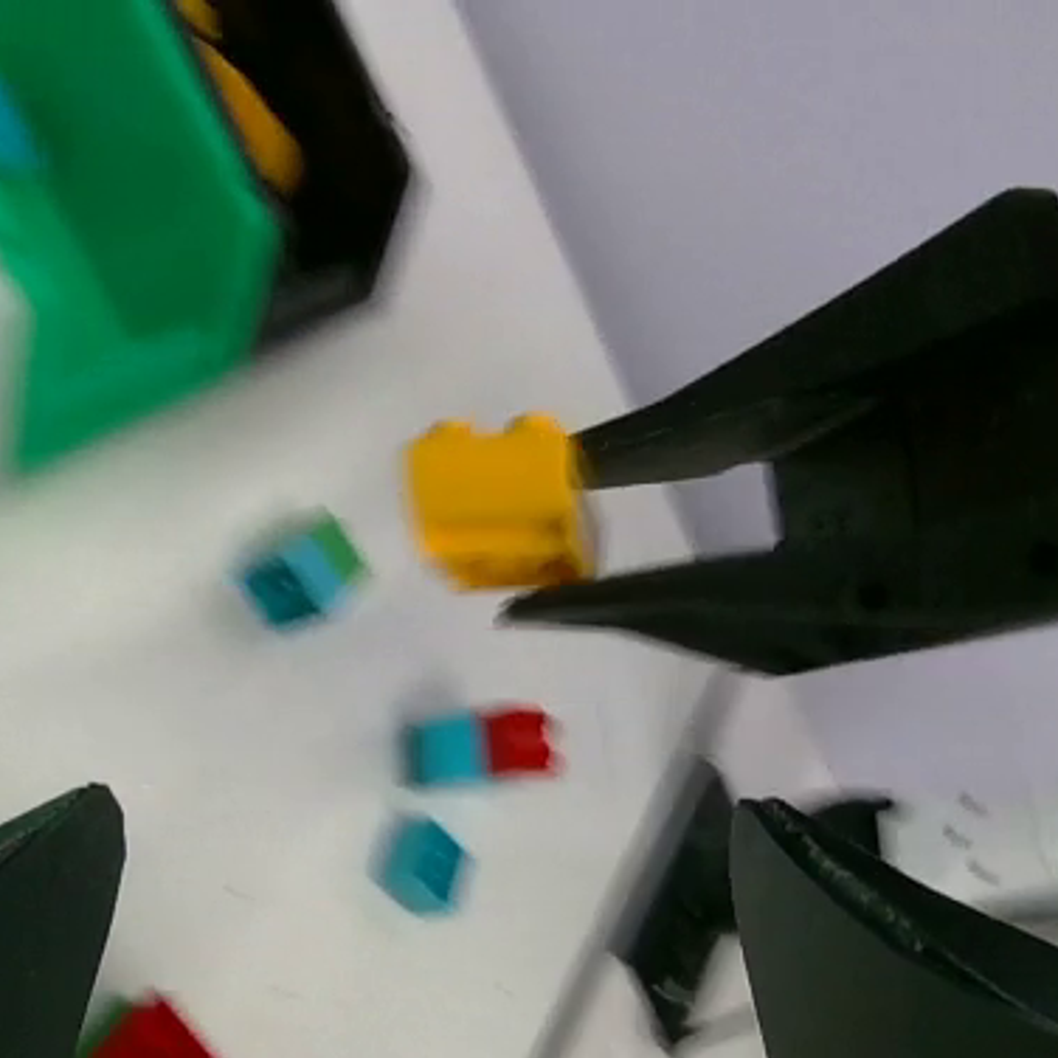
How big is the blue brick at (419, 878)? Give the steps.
Physical size ≈ 3.8 cm
Edges: (408, 907), (440, 826)
Apparent size = √((440 - 408)² + (907 - 826)²) = 87 px
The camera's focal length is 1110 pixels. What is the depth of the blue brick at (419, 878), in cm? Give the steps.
Distance = focal length × physical size / apparent size = 1110 × 3.8 / 87 = 48.5 cm
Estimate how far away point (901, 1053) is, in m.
0.092
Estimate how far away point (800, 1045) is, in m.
0.121
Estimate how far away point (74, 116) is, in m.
0.389
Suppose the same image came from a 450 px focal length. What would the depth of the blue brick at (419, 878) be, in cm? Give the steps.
Distance = focal length × physical size / apparent size = 450 × 3.8 / 87 = 19.7 cm
